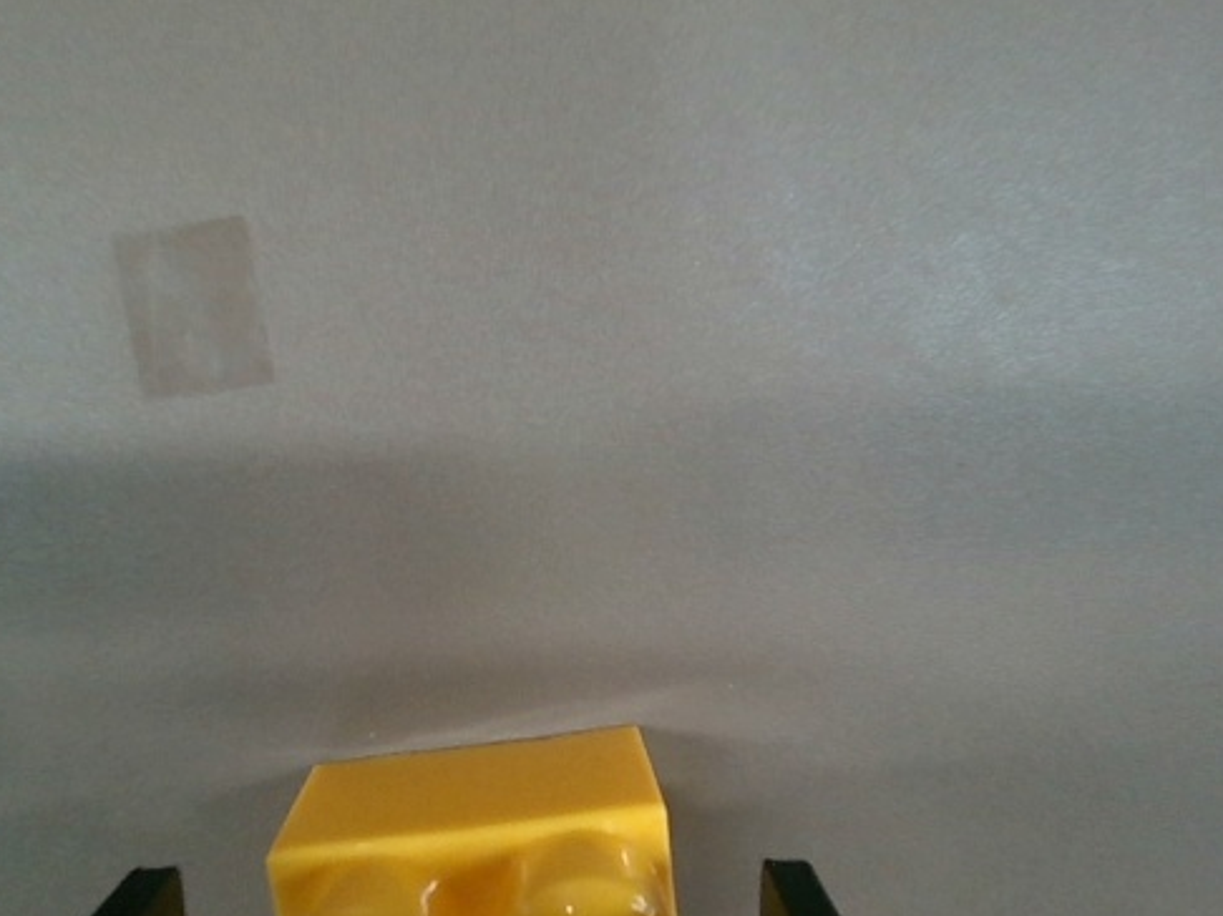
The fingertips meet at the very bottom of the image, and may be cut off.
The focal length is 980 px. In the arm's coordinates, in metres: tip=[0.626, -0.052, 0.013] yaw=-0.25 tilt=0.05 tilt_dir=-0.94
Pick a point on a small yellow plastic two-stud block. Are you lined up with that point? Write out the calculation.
Small yellow plastic two-stud block: pixel (466, 879)
Spot straight below the gripper: (477, 883)
Error right in the image ≈ -0.001 m
Error up in the image ≈ 0.007 m
Image right, in the arm's axes = (cos(yaw), sin(yaw)) = (cos(-0.25), sin(-0.25)) = (0.969, -0.247)
Image up, in the arm's axes = (-sin(yaw), cos(yaw)) = (0.247, 0.969)
Move = error right × image right + error up × image up = -0.001 × (0.969, -0.247) + 0.007 × (0.247, 0.969) = (0.001, 0.007) m
New position = tip + move = (0.626, -0.052) + (0.001, 0.007) = (0.627, -0.045) m
Distance to move = √(0.001² + 0.007²) = 0.007 m
Lined up (within 0.02 m)? 0.007 < 0.02, so yes
